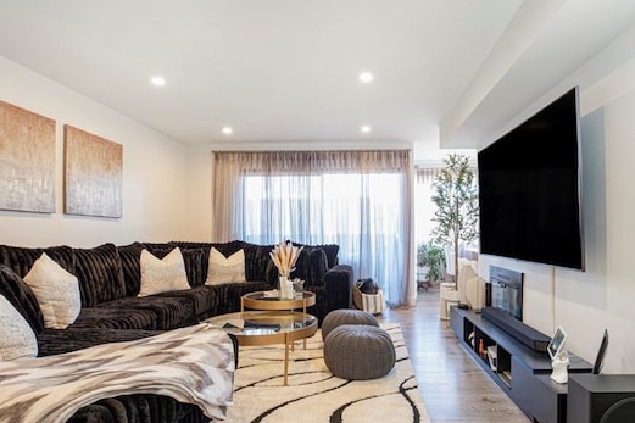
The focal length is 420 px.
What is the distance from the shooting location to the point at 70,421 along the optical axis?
4.64ft

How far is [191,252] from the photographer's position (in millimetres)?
5019

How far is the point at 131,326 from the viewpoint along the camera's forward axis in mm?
3071

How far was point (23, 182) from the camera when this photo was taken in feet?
10.8

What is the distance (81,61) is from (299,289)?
107 inches

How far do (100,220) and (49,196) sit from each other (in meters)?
0.83

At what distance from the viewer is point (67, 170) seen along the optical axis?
12.5 ft

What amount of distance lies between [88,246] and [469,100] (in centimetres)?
389

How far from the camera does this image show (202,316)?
14.0 ft

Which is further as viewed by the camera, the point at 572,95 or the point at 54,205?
the point at 54,205

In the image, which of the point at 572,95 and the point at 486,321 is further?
the point at 486,321

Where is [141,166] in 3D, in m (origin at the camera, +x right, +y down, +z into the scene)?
(-2.16, -0.56, 5.21)

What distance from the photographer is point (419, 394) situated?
9.19ft

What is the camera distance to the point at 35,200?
343 cm

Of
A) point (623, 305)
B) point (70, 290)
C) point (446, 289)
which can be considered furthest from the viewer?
point (446, 289)

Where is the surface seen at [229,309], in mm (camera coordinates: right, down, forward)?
(-975, 1080, 4704)

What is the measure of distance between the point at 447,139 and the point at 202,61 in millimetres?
2925

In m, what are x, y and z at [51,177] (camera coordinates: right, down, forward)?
(-2.27, -0.29, 3.62)

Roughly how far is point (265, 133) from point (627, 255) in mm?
4454

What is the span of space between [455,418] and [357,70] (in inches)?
103

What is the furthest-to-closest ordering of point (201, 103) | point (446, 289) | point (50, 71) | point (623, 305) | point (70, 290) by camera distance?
1. point (446, 289)
2. point (201, 103)
3. point (50, 71)
4. point (70, 290)
5. point (623, 305)

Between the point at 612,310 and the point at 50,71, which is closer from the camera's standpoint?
the point at 612,310

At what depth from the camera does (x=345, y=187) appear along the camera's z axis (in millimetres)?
6307
